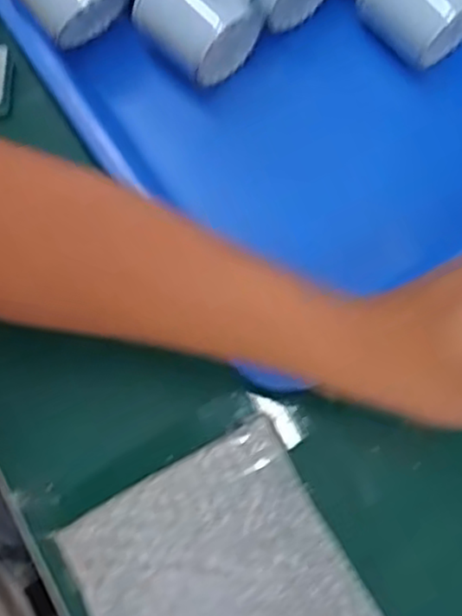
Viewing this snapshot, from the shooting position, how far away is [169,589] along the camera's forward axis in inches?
14.35

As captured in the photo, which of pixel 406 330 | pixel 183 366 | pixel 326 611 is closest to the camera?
pixel 406 330

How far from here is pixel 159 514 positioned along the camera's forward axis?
375mm

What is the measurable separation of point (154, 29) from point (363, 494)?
283 millimetres

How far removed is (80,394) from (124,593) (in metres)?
0.103

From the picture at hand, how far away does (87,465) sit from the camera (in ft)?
1.267

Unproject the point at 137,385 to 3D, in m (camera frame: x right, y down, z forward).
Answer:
(-0.052, 0.042, 0.394)

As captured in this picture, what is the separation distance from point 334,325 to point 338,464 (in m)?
0.109

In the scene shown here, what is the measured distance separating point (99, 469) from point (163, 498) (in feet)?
0.125

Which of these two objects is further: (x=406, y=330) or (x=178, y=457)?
(x=178, y=457)

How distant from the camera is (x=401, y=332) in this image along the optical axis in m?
0.283

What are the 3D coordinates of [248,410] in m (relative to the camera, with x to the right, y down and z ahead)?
(0.010, 0.055, 0.383)

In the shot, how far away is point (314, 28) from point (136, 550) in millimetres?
323

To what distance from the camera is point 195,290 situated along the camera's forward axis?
0.305 m

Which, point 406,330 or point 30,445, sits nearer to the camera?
point 406,330

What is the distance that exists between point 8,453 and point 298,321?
18.7 centimetres

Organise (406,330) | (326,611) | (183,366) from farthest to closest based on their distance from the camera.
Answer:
(183,366) → (326,611) → (406,330)

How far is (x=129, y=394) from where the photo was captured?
393mm

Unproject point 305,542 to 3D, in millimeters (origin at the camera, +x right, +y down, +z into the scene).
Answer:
(38, 118, 364)

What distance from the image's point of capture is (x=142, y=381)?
0.394 metres

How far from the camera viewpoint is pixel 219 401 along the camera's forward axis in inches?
15.21

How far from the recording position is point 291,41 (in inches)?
17.01

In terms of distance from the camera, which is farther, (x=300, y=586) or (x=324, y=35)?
(x=324, y=35)
